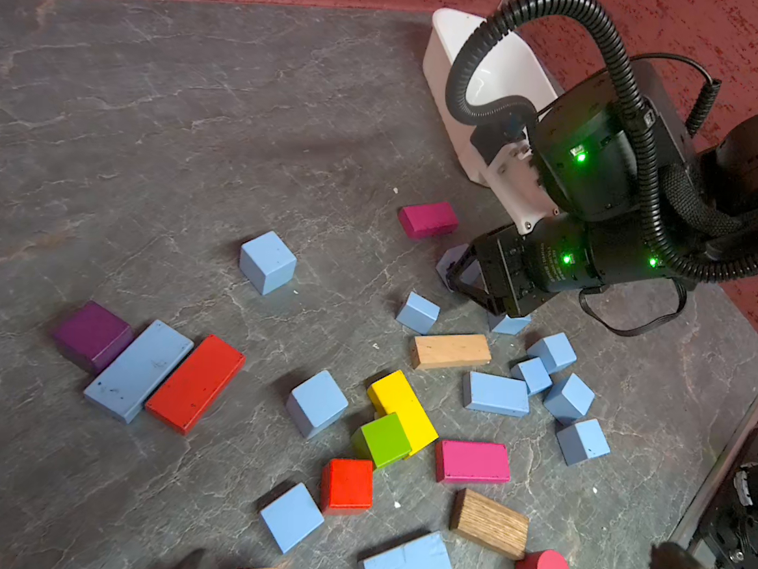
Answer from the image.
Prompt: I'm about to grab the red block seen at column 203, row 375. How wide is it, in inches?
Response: around 1.2 in

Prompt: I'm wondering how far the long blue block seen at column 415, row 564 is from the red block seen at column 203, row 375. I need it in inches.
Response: around 7.4 in

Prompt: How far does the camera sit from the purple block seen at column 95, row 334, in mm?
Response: around 269 mm

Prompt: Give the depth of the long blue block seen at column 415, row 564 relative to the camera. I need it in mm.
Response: around 300 mm

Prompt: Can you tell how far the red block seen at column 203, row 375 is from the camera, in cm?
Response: around 29.8 cm

